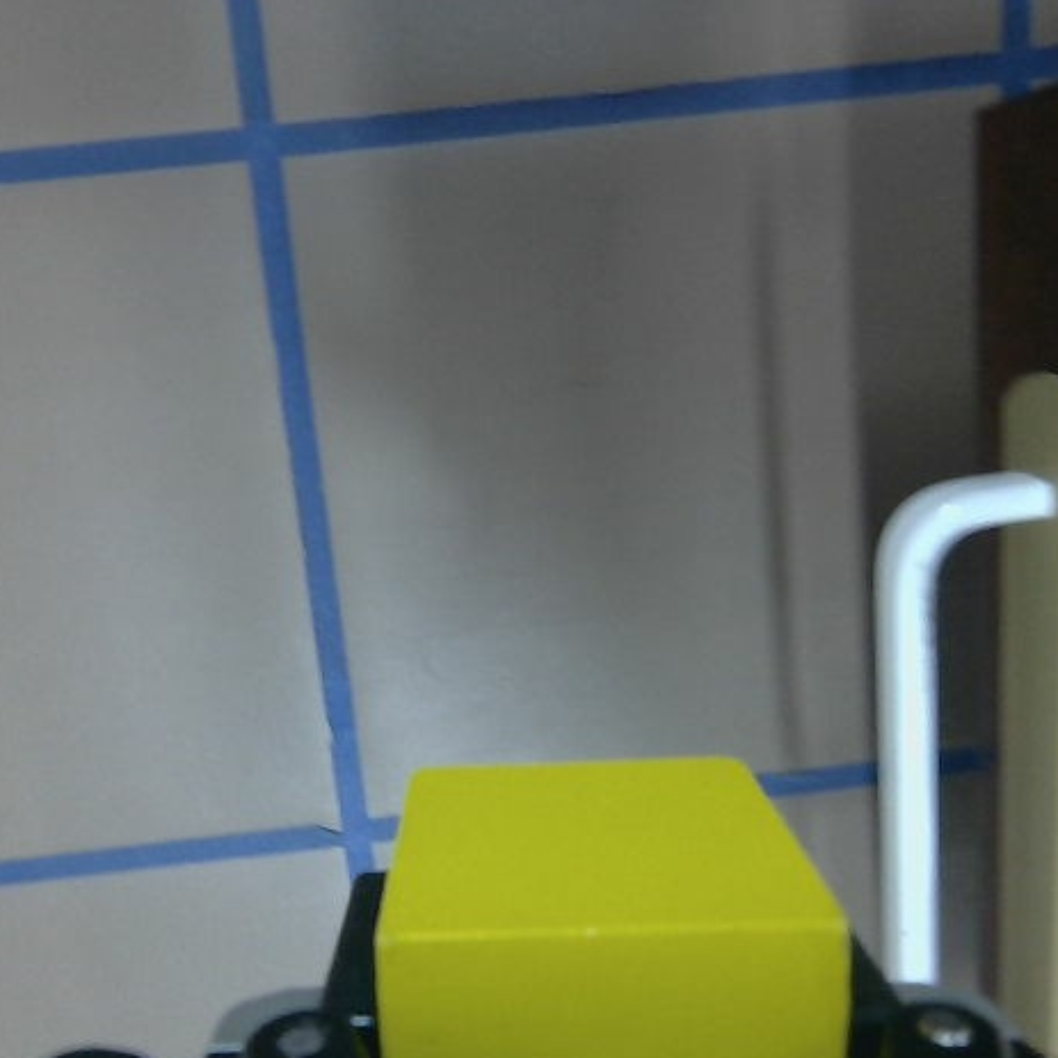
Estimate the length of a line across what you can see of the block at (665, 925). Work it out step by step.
True size ≈ 5.0 cm
Edge pixels: (380, 925), (846, 925)
Size in the image = 846 - 380 = 466 px
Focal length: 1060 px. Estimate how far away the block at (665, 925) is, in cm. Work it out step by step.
Distance from the camera = focal length · true size / size in the image = 1060 · 5.0 / 466 = 11.4 cm
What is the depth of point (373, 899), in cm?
14.7
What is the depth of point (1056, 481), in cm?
21.1
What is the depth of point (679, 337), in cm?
35.4
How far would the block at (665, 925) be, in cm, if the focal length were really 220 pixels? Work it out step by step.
Distance from the camera = focal length · true size / size in the image = 220 · 5.0 / 466 = 2.4 cm
